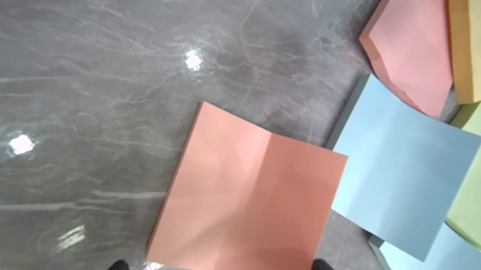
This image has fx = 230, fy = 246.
Query: How far away from the viewer does the pink page seen at (245, 211) sit?
A: 6.1 cm
B: 11.9 cm
Result: B
Query: How much jaw opening does the curled top page seen at (410, 154) require?
A: 10.9 cm
B: 7.5 cm
C: 15.6 cm
Result: B
Query: What's the range from the camera to the curled top page seen at (410, 154)?
A: 26.2 cm
B: 14.0 cm
C: 49.0 cm
Result: B
